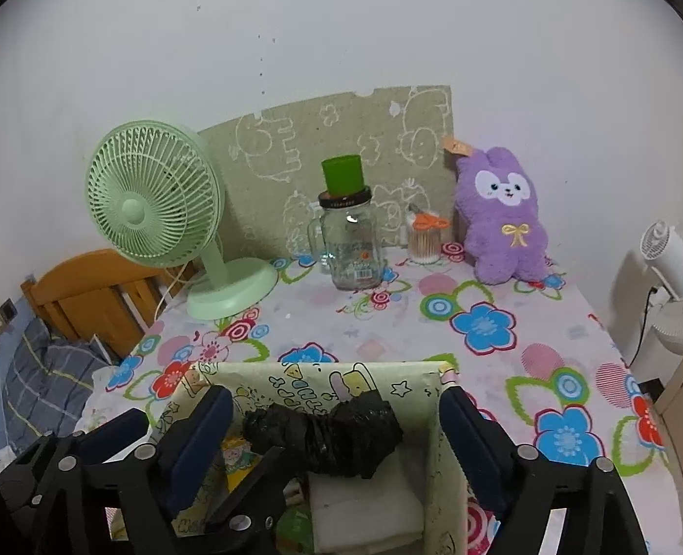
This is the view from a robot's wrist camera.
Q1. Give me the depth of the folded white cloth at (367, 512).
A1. 14.2 cm

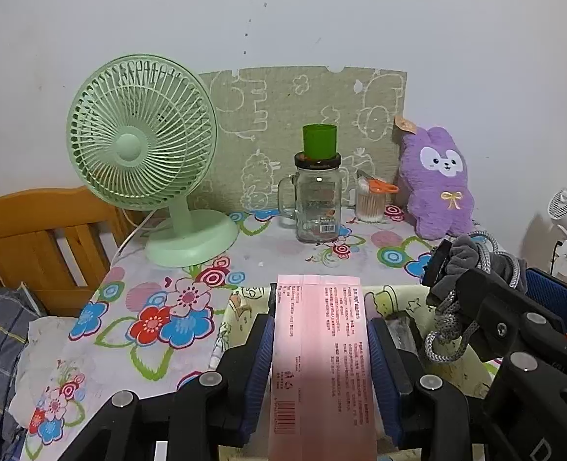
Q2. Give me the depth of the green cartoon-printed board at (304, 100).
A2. 51.7 cm

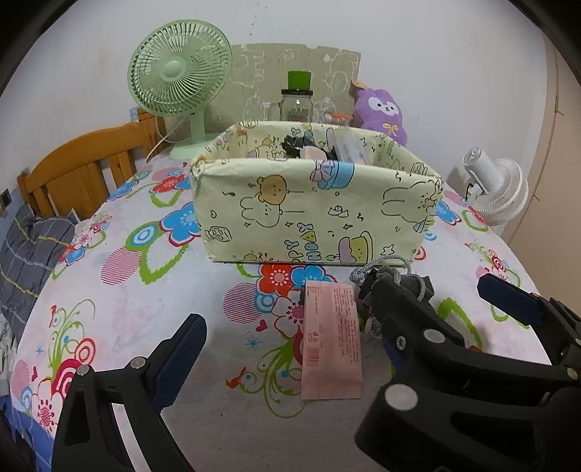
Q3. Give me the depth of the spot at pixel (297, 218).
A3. 16.2 cm

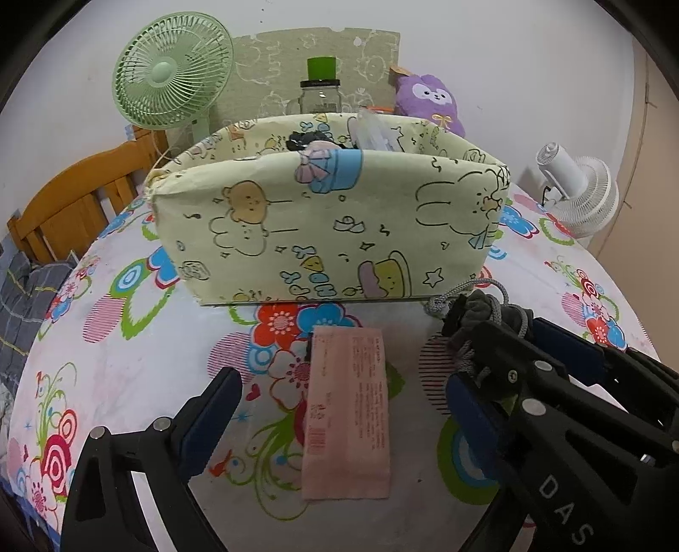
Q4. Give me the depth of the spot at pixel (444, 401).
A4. 12.3 cm

